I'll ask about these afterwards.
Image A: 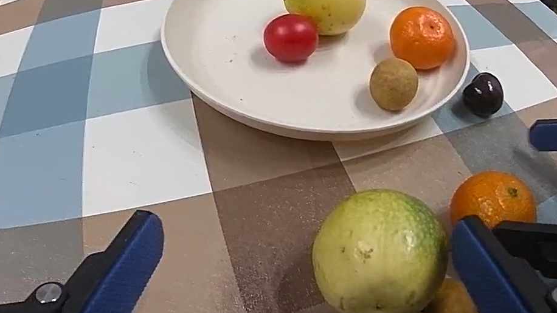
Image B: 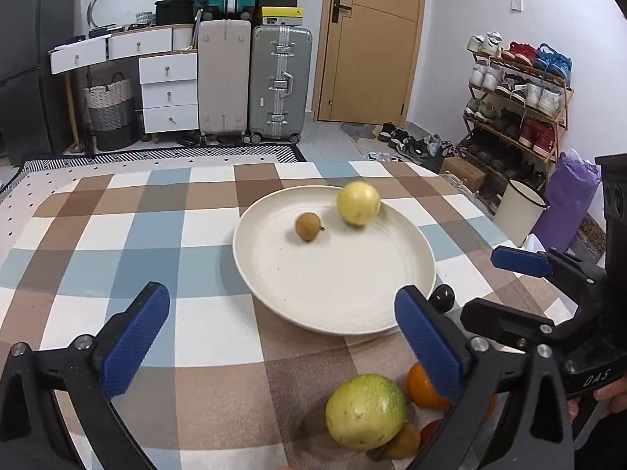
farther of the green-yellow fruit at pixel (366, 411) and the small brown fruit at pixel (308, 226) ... the small brown fruit
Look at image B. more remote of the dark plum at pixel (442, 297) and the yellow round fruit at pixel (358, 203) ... the yellow round fruit
